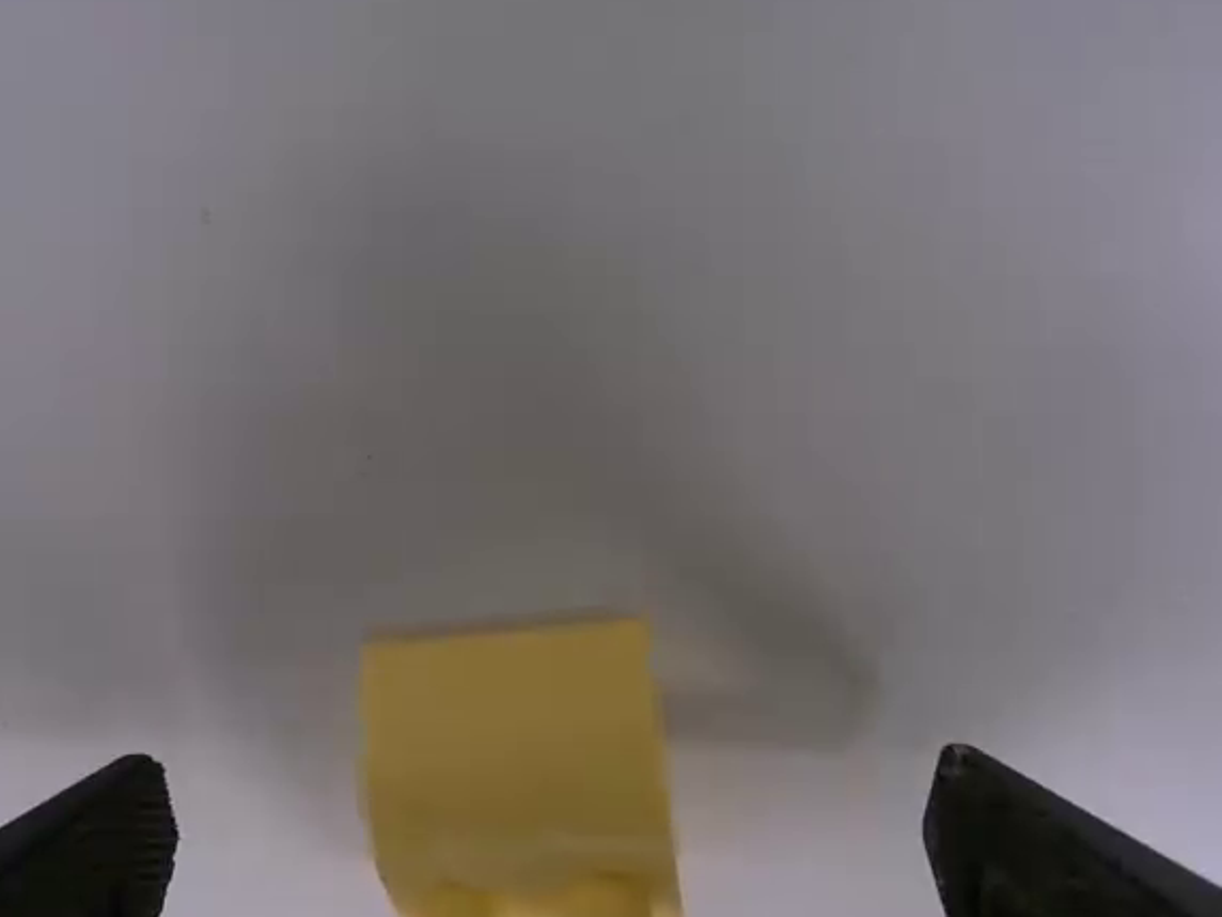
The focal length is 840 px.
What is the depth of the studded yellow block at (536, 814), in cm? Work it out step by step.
True size: about 3.1 cm
Endpoints: (370, 830), (670, 802)
Size in the image = sqrt((670 - 370)^2 + (830 - 802)^2) = 301 px
Distance = focal length * true size / size in the image = 840 * 3.1 / 301 = 8.7 cm
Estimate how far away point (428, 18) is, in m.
0.061
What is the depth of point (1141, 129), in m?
0.064
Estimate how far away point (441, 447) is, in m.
0.082
